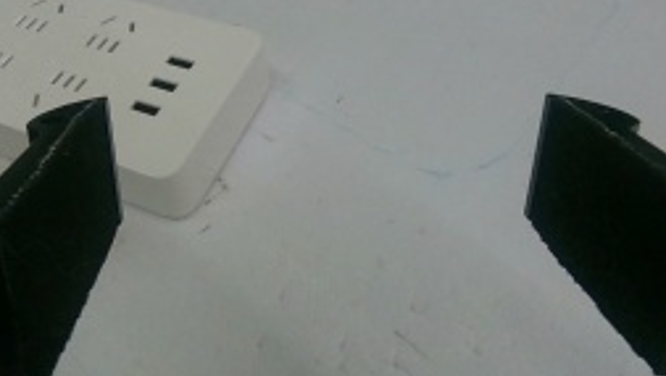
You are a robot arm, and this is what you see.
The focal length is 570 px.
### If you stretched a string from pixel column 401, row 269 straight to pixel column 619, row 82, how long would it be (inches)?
5.6 inches

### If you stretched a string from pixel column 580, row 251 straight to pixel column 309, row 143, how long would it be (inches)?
6.4 inches

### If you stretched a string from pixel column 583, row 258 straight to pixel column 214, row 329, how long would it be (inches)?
5.5 inches

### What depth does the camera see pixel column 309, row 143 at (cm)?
25.2 centimetres

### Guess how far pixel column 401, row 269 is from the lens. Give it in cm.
21.8 centimetres

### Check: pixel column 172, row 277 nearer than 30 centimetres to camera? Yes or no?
yes

